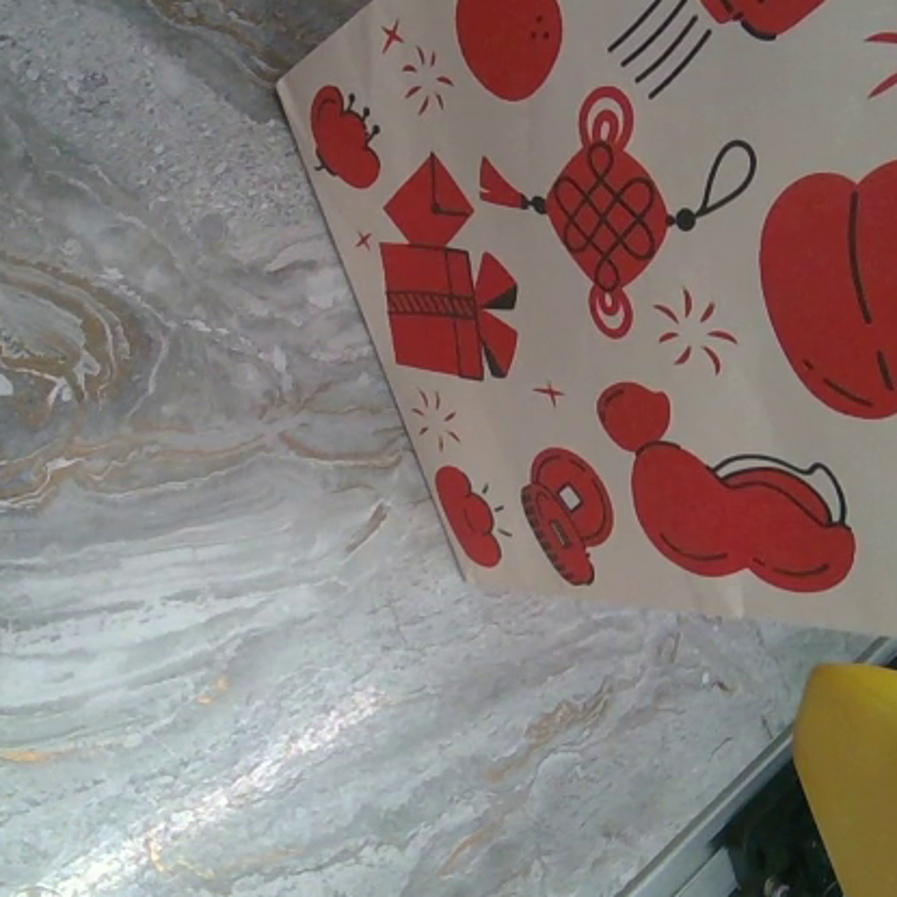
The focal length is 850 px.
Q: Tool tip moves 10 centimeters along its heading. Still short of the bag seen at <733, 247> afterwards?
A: Yes.
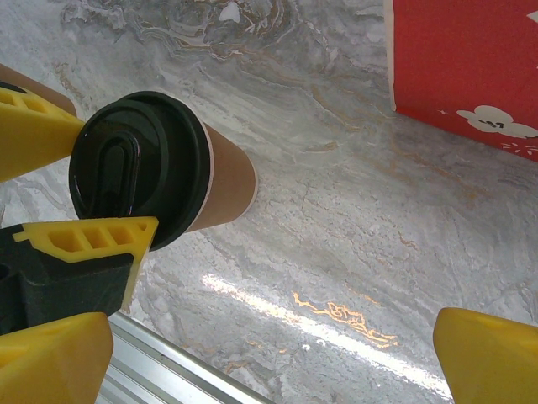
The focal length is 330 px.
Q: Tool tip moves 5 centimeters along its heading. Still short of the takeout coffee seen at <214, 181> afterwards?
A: Yes.
